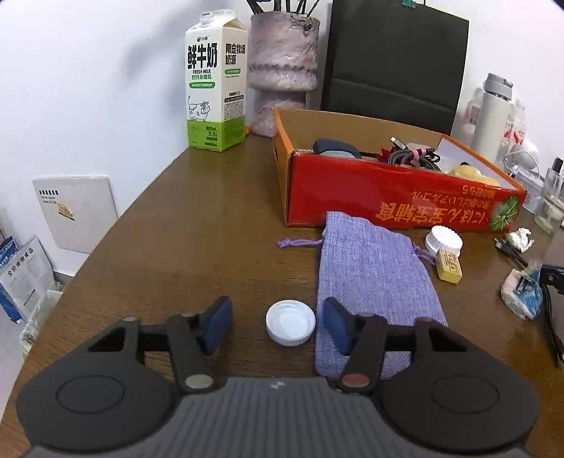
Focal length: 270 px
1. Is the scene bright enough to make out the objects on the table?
Yes, the scene is well lit and the objects on the table are easy to see.
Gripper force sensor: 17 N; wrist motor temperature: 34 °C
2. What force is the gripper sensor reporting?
The gripper force sensor is reporting 17 N.
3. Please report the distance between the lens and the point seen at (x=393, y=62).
38.2 centimetres
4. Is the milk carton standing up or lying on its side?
Standing upright
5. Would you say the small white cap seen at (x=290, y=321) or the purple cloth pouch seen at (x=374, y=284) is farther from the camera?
the purple cloth pouch
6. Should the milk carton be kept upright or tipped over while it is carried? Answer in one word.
Upright
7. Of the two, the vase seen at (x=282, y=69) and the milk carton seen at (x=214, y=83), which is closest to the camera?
the milk carton
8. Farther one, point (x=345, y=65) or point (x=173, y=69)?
point (x=173, y=69)
